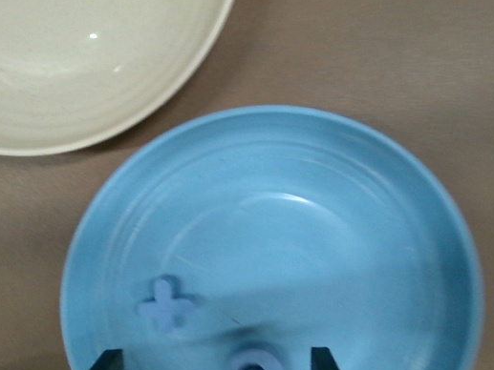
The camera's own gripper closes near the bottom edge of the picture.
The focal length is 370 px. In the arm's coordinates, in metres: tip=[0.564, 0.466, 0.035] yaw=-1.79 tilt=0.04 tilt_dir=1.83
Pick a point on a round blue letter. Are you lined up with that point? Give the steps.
Round blue letter: pixel (255, 368)
Spot straight below the gripper: (222, 325)
Error right in the image ≈ 0.017 m
Error up in the image ≈ -0.024 m
Image right, in the arm's axes = (cos(yaw), sin(yaw)) = (cos(-1.79), sin(-1.79)) = (-0.217, -0.976)
Image up, in the arm's axes = (-sin(yaw), cos(yaw)) = (0.976, -0.217)
Move = error right × image right + error up × image up = 0.017 × (-0.217, -0.976) + (-0.024) × (0.976, -0.217) = (-0.027, -0.011) m
Target = tip + move = (0.564, 0.466) + (-0.027, -0.011) = (0.537, 0.455) m
Length of the move = √((-0.027)² + (-0.011)²) = 0.029 m
Lined up (within 0.02 m)? 0.029 ≥ 0.02, so no
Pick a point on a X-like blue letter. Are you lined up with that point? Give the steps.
X-like blue letter: pixel (167, 305)
Spot straight below the gripper: (222, 325)
Error right in the image ≈ -0.029 m
Error up in the image ≈ 0.012 m
Image right, in the arm's axes = (cos(yaw), sin(yaw)) = (cos(-1.79), sin(-1.79)) = (-0.217, -0.976)
Image up, in the arm's axes = (-sin(yaw), cos(yaw)) = (0.976, -0.217)
Move = error right × image right + error up × image up = -0.029 × (-0.217, -0.976) + 0.012 × (0.976, -0.217) = (0.018, 0.026) m
Target = tip + move = (0.564, 0.466) + (0.018, 0.026) = (0.582, 0.492) m
Length of the move = √(0.018² + 0.026²) = 0.032 m
Lined up (within 0.02 m)? 0.032 ≥ 0.02, so no
